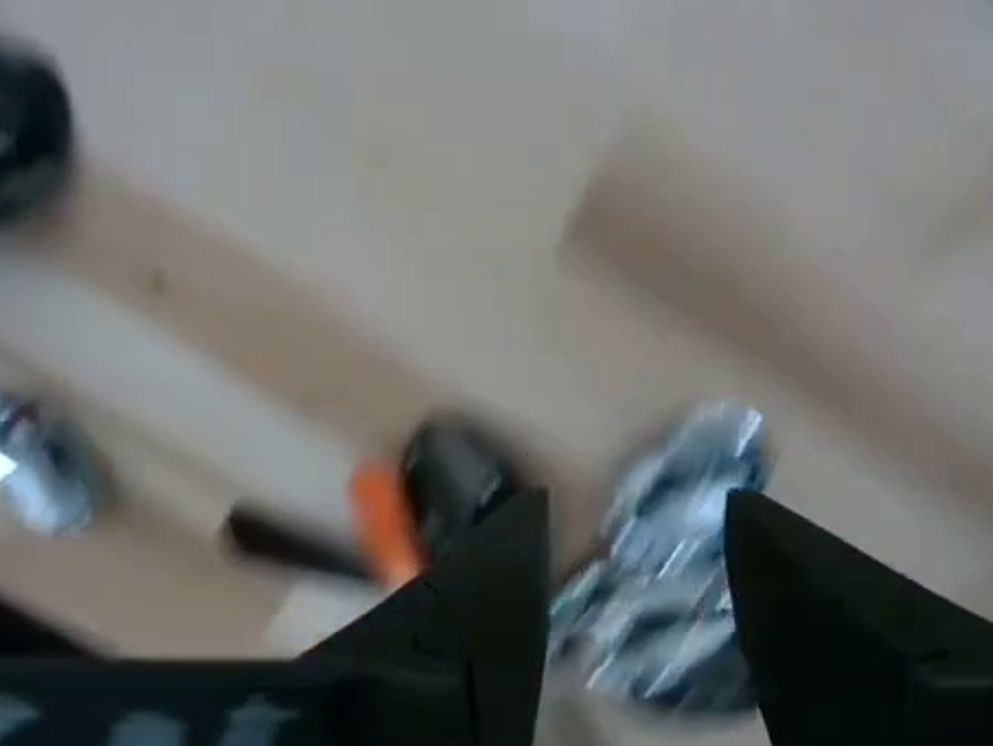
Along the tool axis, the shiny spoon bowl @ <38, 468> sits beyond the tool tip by 10.6 cm.
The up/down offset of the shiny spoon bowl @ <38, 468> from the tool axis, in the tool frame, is 4.4 cm down.
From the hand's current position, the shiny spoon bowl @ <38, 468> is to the left.
